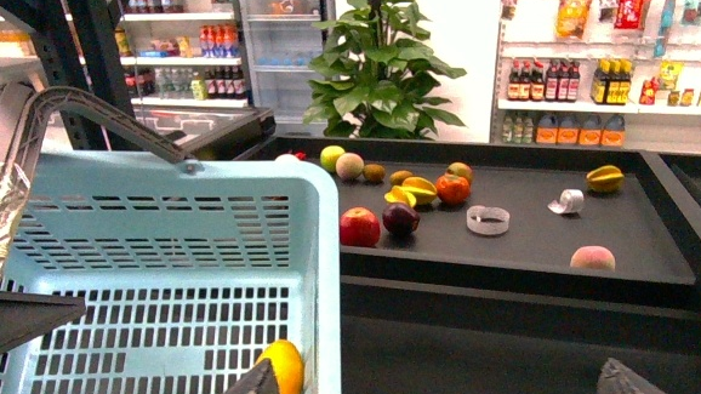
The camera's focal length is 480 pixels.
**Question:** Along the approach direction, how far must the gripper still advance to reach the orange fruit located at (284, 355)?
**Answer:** approximately 32.4 cm

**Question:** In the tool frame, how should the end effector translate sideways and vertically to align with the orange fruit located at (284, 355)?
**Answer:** 12.2 cm to the left; 28.0 cm down

